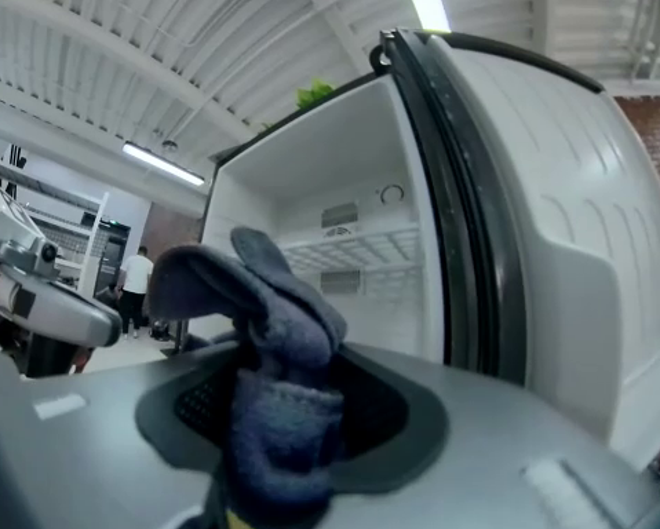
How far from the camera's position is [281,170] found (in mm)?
382

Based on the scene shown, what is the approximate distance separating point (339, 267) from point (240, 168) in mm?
288

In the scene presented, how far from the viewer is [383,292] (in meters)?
0.369

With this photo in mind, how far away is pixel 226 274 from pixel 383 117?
31.6 centimetres

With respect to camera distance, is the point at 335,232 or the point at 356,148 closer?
the point at 356,148

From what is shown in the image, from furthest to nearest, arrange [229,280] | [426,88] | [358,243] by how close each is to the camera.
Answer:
[358,243]
[426,88]
[229,280]

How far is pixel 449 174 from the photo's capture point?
4.68 inches

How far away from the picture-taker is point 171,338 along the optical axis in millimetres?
2701

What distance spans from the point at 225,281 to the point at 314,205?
427 mm

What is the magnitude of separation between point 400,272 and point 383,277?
31 mm

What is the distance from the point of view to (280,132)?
291mm

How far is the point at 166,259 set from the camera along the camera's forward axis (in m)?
0.066

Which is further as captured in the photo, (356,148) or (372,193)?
(372,193)

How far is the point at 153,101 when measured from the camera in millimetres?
1301

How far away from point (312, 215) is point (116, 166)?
3.437m

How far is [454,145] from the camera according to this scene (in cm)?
11.6

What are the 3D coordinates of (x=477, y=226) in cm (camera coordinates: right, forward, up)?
(8.3, 10.6, 1.9)

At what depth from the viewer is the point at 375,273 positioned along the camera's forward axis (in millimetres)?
383

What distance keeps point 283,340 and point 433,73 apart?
215mm

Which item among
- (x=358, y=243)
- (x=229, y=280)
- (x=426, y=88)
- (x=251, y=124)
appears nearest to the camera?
(x=229, y=280)

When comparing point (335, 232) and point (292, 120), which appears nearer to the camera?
point (292, 120)

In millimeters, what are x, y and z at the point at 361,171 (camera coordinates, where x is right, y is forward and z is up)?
(67, 389, 182)

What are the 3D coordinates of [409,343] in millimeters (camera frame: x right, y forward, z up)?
(132, 330, -129)
